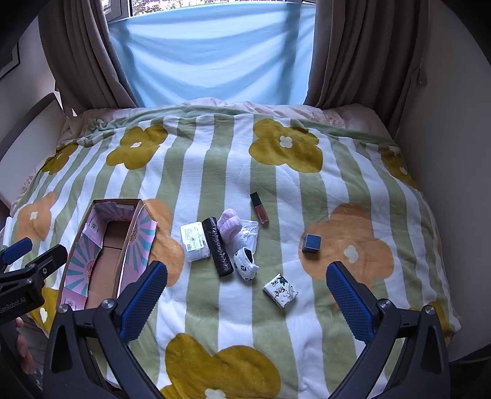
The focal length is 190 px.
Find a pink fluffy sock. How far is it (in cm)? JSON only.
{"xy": [228, 224], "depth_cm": 41.0}
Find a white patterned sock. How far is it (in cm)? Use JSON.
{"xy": [245, 261], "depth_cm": 39.0}
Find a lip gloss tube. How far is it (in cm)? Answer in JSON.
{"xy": [259, 208], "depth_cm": 48.1}
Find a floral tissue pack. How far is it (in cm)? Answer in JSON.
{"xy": [281, 291], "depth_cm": 36.5}
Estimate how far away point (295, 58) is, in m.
0.75
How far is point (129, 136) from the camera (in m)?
0.66
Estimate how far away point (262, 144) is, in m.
0.60
